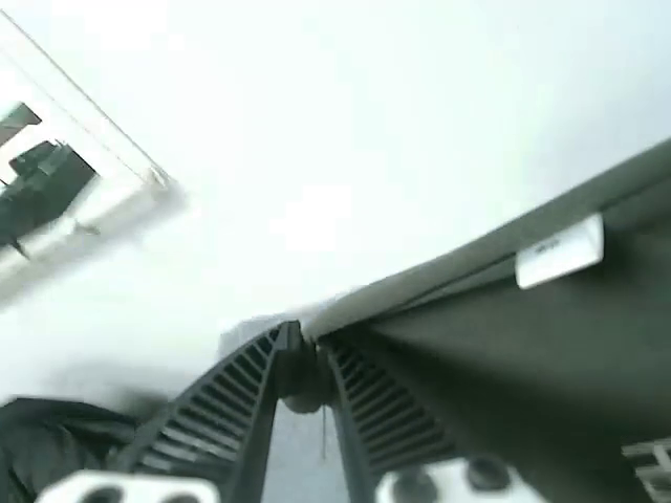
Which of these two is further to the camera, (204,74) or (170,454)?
(204,74)

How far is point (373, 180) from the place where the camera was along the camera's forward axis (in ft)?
1.601

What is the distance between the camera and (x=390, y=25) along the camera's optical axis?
1.274 feet

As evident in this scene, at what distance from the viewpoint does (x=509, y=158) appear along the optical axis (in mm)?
483

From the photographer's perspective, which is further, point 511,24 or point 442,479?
point 511,24

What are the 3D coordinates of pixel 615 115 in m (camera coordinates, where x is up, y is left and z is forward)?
(0.123, -0.275, 0.454)

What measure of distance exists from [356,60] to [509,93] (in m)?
0.147

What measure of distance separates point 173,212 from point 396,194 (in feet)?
0.779

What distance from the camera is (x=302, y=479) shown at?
1.395ft

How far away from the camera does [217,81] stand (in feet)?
1.358

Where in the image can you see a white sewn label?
(558,250)

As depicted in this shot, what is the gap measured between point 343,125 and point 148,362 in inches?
18.18

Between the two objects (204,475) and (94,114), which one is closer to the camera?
(204,475)

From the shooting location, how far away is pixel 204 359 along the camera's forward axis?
690 millimetres

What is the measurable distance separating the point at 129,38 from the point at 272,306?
34.6cm

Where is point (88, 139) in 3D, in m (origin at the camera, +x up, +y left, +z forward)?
(0.100, 0.223, 0.452)

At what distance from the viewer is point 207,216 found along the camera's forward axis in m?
0.514

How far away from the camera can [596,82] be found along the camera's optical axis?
1.418ft
